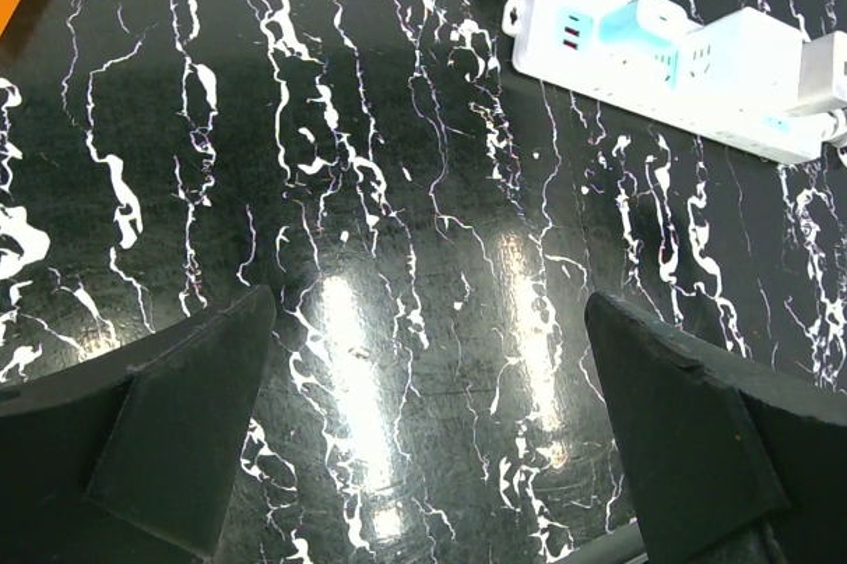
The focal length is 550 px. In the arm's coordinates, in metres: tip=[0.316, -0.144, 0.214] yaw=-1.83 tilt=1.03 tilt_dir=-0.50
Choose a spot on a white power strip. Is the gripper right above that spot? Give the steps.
White power strip: at (738, 81)
Spot straight below the gripper: (310, 298)
Gap right in the picture ≈ 0.266 m
Gap up in the picture ≈ 0.151 m
Picture right, in the arm's axes = (cos(yaw), sin(yaw)) = (cos(-1.83), sin(-1.83)) = (-0.256, -0.967)
Picture up, in the arm's axes = (-sin(yaw), cos(yaw)) = (0.967, -0.256)
Move = gap right × picture right + gap up × picture up = 0.266 × (-0.256, -0.967) + 0.151 × (0.967, -0.256) = (0.078, -0.296) m
Target = tip + move = (0.316, -0.144) + (0.078, -0.296) = (0.394, -0.440) m
Length of the move = √(0.078² + (-0.296)²) = 0.306 m
Lined up (within 0.02 m)? 0.306 ≥ 0.02, so no
